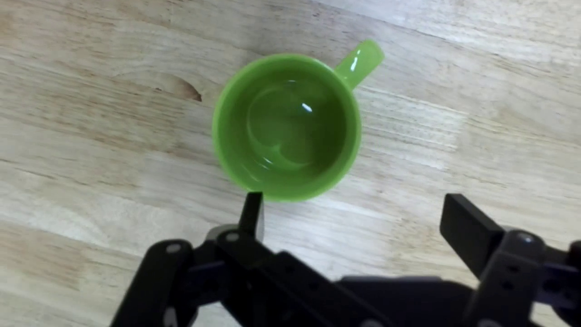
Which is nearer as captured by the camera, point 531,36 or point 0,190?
point 531,36

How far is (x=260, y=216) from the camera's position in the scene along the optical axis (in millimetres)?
139

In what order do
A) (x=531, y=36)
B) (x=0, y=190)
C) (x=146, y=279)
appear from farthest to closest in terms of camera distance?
(x=0, y=190) > (x=531, y=36) > (x=146, y=279)

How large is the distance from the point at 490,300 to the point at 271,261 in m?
0.055

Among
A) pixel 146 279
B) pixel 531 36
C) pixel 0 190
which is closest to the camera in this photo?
pixel 146 279

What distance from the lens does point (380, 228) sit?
0.299 m

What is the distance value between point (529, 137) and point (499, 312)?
0.868 feet

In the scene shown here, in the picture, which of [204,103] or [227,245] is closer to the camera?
[227,245]

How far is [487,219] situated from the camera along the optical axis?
0.131m

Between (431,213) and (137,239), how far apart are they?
0.268 meters

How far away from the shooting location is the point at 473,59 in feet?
0.893

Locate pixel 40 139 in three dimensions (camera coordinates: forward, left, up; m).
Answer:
(0.294, 0.222, 0.023)

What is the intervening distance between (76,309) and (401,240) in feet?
1.040

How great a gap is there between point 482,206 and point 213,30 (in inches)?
10.87

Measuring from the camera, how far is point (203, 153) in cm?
29.2

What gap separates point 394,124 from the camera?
28.3 centimetres

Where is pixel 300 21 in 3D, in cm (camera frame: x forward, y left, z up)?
(27.1, -0.7, 11.7)

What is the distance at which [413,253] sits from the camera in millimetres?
302

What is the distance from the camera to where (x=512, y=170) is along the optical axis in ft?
0.941

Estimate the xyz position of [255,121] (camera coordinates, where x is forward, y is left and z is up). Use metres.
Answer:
(0.280, 0.030, 0.036)

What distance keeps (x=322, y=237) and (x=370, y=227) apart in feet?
0.146

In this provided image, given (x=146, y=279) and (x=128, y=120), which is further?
(x=128, y=120)

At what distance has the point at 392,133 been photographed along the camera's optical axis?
0.284 metres
